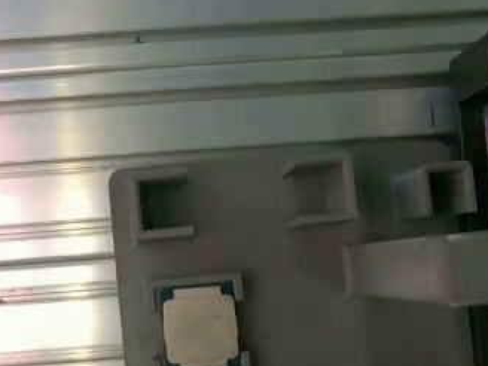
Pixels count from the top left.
**Question:** Based on the photo, is the grey holder at (435, 188) too wide to grip with fingers that open to 1.3 inches? Yes or no?
**Answer:** Yes

**Question:** Tell me which way the grey holder at (435, 188) should move sideways to be centred in the frame.
**Answer:** Left

